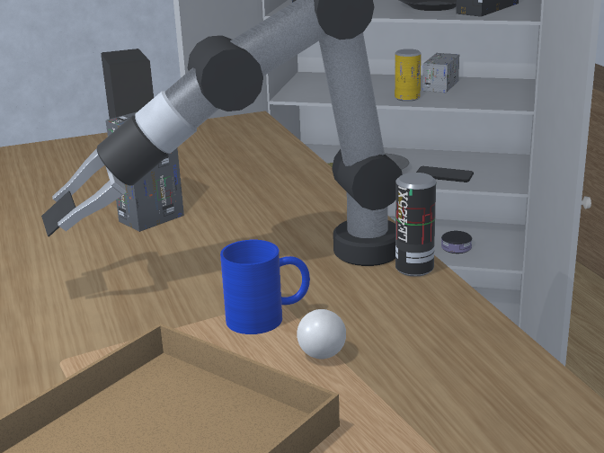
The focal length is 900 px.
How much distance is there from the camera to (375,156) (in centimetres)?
120.2

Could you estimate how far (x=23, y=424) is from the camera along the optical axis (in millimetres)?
915

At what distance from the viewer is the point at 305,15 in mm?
1096

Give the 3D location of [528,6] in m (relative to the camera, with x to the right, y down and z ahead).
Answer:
(0.573, -0.557, 2.264)

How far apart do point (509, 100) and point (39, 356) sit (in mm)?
1546

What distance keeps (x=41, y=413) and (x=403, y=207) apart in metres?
0.519

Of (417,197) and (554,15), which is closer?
(417,197)

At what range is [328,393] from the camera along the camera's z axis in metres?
0.908

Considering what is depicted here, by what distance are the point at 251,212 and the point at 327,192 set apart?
14.4cm

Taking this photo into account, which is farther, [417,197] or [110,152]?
[417,197]

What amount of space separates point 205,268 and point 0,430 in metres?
0.430

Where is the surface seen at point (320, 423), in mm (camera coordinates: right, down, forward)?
(18, 195, 889)

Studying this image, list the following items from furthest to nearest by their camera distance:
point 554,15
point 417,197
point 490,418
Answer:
point 554,15 > point 417,197 > point 490,418

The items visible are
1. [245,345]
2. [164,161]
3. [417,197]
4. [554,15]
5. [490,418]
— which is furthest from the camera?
[554,15]

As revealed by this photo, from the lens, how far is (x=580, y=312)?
102.53 inches

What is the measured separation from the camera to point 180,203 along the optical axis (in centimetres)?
142.6

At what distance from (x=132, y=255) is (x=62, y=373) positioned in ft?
1.001

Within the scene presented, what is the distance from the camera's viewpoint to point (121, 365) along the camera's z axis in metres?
1.008

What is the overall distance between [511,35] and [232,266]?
5.278 feet

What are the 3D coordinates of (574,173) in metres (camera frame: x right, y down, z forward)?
(0.584, -0.113, 1.907)

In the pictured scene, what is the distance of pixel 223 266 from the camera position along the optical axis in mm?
1078

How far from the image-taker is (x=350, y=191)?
1.216 meters
